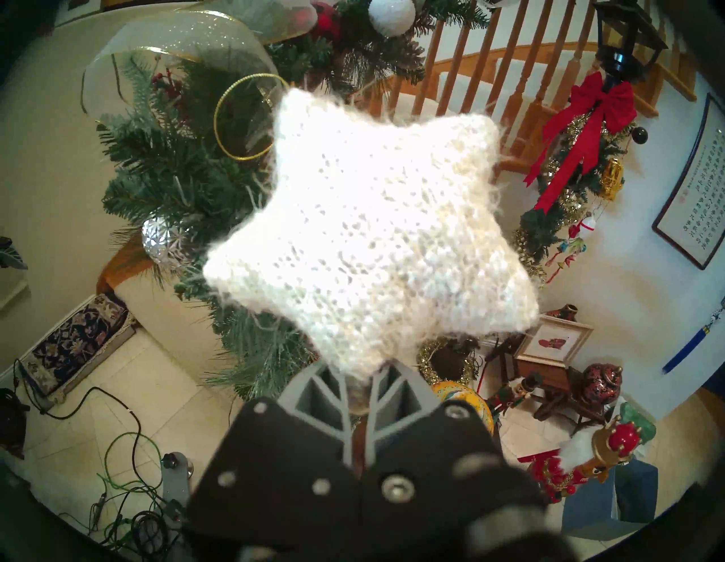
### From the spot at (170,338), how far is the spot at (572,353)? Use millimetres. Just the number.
2038

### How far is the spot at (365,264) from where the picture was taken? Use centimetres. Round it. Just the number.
7

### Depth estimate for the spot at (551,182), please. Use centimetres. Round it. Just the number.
72

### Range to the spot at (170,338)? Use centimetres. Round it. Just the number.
128

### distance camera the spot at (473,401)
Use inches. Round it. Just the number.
18

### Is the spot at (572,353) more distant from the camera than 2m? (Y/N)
N

